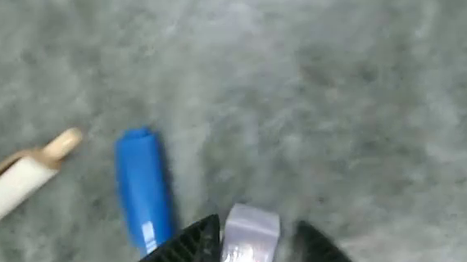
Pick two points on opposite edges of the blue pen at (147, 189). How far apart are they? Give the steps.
Physical size ≈ 1.6 cm
Endpoints: (120, 194), (169, 186)
Size in the image = √((169 - 120)² + (194 - 186)²) = 50 px
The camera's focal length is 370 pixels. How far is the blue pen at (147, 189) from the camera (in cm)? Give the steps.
Depth = focal length · physical size / size in the image = 370 · 1.6 / 50 = 11.8 cm
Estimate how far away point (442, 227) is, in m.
0.114
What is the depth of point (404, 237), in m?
0.116
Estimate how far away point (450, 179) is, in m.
0.110
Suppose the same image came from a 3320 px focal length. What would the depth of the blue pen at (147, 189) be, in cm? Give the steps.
Depth = focal length · physical size / size in the image = 3320 · 1.6 / 50 = 106.2 cm
